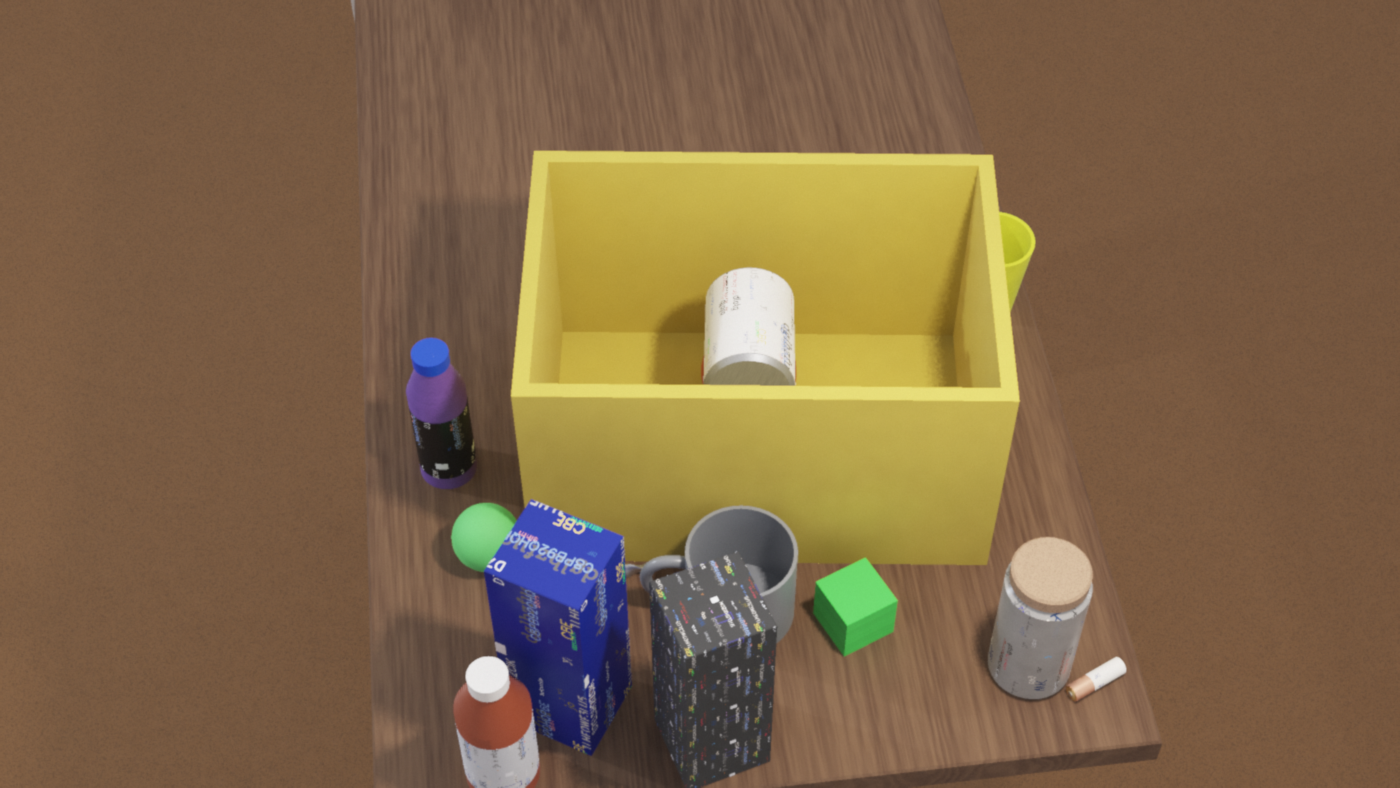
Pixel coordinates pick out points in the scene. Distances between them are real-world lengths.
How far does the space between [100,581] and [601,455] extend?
1.417m

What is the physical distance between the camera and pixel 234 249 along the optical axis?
3.123 metres

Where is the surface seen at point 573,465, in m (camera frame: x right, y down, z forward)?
(-0.099, 0.056, 1.562)

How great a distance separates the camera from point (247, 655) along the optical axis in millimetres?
2665

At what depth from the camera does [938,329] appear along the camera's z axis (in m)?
1.809

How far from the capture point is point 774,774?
1.543 m

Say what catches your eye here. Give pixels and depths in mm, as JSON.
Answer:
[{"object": "jar", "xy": [1040, 617], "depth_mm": 1488}, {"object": "box", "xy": [563, 621], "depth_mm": 1409}]

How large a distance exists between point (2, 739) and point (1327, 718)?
1722 mm

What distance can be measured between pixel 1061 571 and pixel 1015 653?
0.086 meters

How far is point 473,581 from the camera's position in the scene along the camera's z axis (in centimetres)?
165.4

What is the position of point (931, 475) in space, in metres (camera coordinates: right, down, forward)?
(0.182, 0.064, 1.566)

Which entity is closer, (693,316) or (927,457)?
(927,457)

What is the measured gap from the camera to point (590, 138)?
197.9 cm

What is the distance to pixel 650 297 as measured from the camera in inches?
70.09

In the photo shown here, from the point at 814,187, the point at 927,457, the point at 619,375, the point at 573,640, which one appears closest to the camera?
the point at 573,640

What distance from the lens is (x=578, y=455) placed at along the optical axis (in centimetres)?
155.2

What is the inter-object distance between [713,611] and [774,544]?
0.225m

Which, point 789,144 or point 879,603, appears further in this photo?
point 789,144
